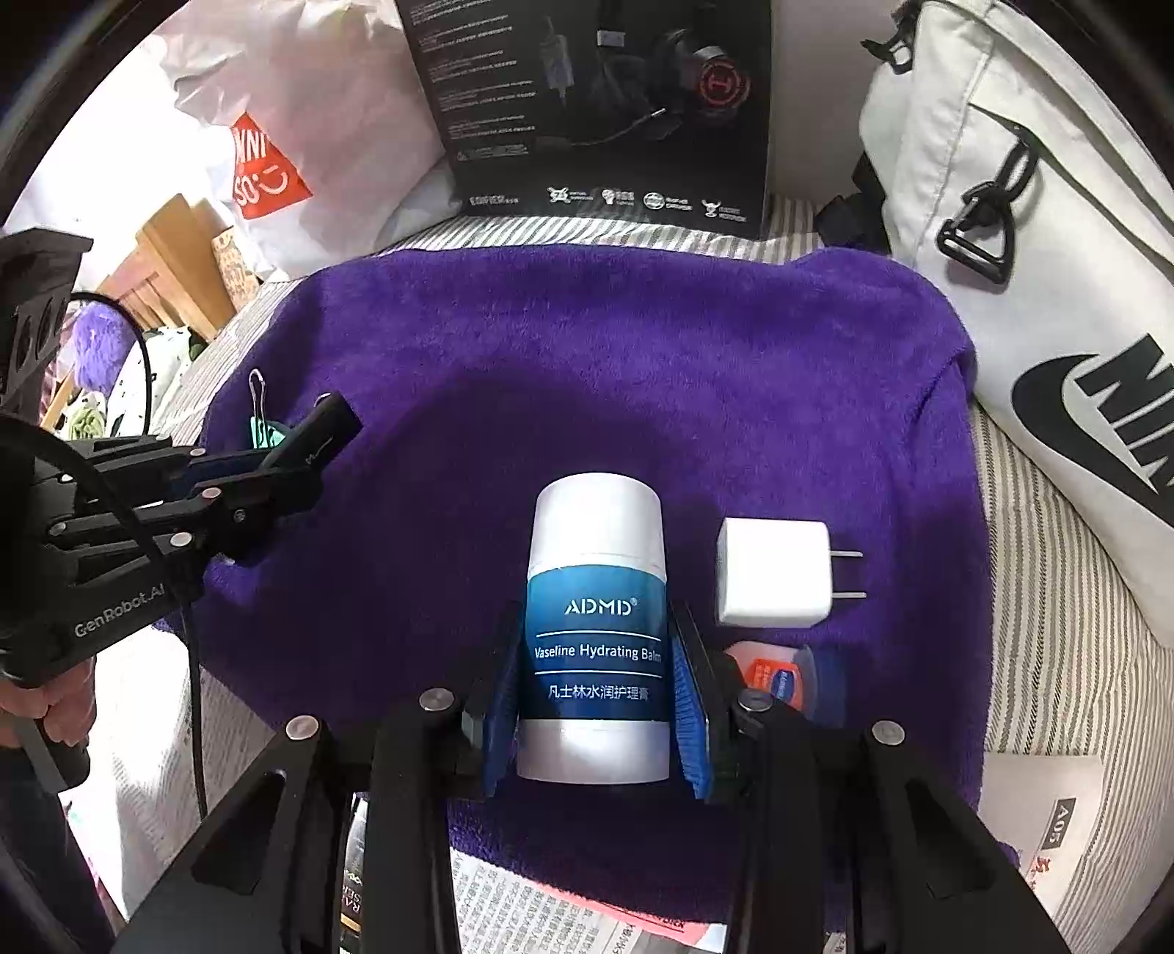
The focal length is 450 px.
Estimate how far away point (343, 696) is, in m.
0.128
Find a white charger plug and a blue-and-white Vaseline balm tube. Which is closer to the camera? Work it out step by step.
White charger plug: at (772, 564), depth ≈ 10.7 cm
Blue-and-white Vaseline balm tube: at (596, 687), depth ≈ 8.7 cm
Compare the depths: 8.7 < 10.7
Closer: blue-and-white Vaseline balm tube
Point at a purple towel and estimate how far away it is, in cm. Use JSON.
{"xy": [808, 389], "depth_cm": 16.0}
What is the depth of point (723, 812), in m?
0.100
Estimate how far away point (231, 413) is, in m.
0.176
